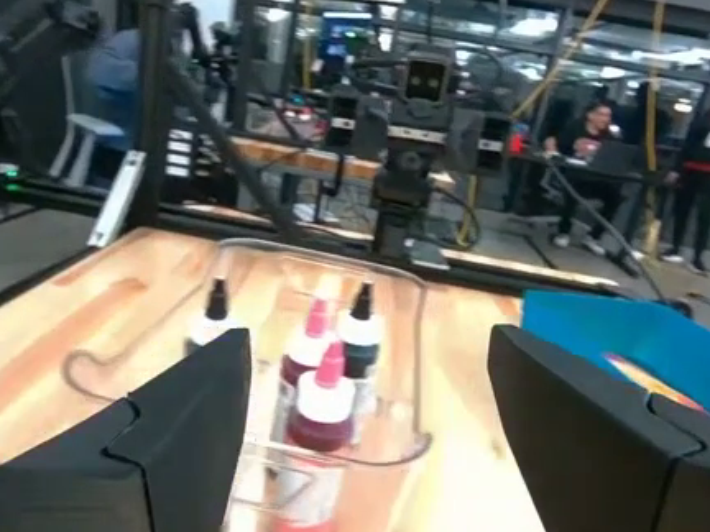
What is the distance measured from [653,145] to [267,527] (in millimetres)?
4602

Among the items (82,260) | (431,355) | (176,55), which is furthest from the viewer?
(176,55)

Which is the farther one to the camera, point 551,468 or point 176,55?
point 176,55

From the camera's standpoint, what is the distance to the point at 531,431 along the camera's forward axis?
3.55 inches

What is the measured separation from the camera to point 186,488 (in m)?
0.070

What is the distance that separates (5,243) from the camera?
8.862 ft

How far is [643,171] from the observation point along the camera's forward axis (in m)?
4.169

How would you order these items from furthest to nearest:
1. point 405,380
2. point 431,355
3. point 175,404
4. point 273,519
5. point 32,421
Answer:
1. point 431,355
2. point 405,380
3. point 32,421
4. point 273,519
5. point 175,404

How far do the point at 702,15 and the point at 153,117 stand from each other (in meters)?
4.612

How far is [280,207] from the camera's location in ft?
2.463

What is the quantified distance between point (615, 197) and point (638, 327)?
4.054 meters

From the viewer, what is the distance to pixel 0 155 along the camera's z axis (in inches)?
29.86

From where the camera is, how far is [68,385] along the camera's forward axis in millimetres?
386

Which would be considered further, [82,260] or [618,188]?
[618,188]

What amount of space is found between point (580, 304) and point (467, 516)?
1.090ft

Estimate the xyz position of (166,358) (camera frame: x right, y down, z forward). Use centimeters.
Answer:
(-16.1, 7.9, 44.7)

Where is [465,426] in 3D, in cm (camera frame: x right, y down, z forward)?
(9.0, 13.0, 43.8)

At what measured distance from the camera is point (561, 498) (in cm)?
8.2

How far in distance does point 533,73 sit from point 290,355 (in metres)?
4.396

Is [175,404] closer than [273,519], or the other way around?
[175,404]

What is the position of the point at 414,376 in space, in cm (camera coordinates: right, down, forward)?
(5.5, 10.3, 49.8)

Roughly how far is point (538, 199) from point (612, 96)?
963mm

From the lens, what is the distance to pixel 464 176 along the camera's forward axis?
53.9 centimetres
